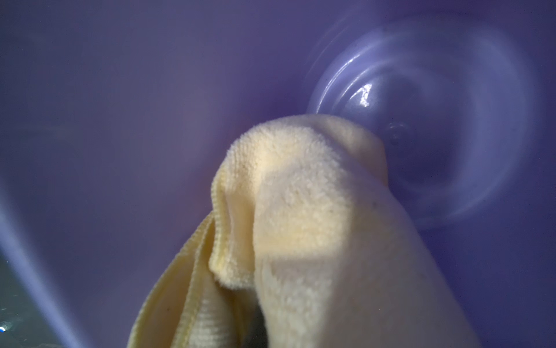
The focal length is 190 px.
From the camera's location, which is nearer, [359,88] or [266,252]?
[266,252]

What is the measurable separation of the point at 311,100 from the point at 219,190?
0.106 m

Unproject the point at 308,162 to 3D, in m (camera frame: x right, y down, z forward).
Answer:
(0.012, -0.004, 0.076)

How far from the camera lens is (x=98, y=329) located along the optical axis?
72 mm

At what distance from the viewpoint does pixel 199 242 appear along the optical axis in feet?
0.269

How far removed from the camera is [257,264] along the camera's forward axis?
0.071m

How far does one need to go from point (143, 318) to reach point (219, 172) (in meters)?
0.057

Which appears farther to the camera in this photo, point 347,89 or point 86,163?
point 347,89

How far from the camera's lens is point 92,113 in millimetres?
62

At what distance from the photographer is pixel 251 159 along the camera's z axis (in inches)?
3.36

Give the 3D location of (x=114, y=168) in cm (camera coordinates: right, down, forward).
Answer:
(-5.9, -0.2, 6.9)

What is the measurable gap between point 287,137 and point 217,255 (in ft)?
0.173

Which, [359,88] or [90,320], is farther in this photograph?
[359,88]

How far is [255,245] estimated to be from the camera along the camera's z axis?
7.5 cm

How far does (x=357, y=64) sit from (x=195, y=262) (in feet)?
0.498

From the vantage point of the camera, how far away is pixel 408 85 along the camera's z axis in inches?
5.32

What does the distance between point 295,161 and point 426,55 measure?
125mm

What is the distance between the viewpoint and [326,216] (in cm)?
6.6

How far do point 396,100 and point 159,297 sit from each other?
17.6cm

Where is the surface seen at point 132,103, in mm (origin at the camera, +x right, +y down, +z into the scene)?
(-51, -23, 68)

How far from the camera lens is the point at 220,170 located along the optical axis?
82mm
